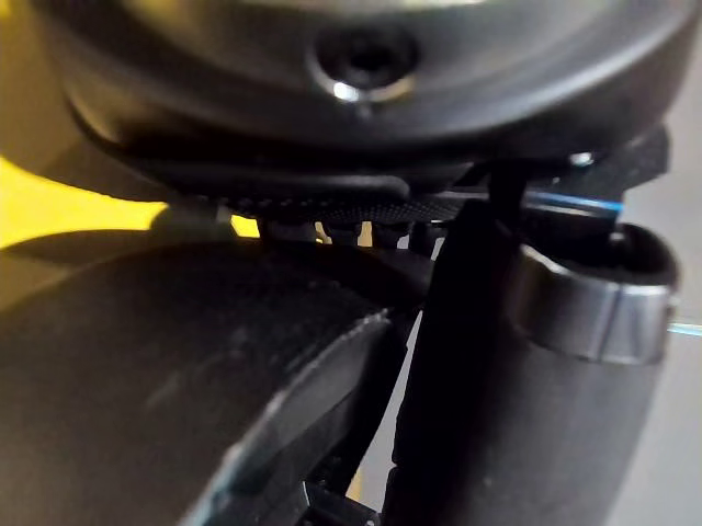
Looking at this photo, what's the depth of point (122,249)? Give it in m. Answer: 0.073 m.
Depth of point (271,327) from the viewer? Give it in m. Answer: 0.060 m.
Looking from the camera, how much further away is point (357,387) than point (216,31)? Give it in m. Answer: 0.028 m.
Compute the depth of point (60,27) in camera coordinates. Give it in m. Answer: 0.041 m.
How far is point (92,310) from me, looking through this camera? Give it in m. Answer: 0.057 m.
What's the depth of point (629,455) in this frame? Give it in m. Answer: 0.052 m.
If I drew a straight line from point (357,387) to point (92,310), how long would it be? Give it in m. Answer: 0.051 m.
